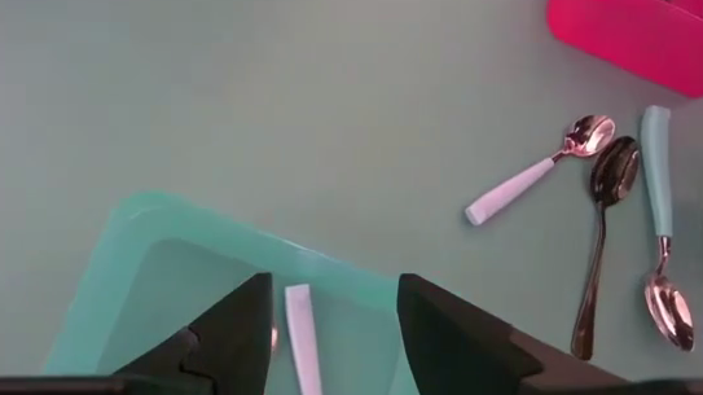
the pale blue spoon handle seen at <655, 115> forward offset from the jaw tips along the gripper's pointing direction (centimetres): 25.4
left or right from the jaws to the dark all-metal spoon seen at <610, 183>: right
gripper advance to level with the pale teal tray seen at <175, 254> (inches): 4.9
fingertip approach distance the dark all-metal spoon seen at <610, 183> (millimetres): 213
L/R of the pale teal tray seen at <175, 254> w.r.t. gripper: left
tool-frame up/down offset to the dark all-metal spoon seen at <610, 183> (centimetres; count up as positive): -2.8
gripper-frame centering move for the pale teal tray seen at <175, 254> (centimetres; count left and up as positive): [8.2, -4.7]
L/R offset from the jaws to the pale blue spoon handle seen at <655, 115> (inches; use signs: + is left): -11.1
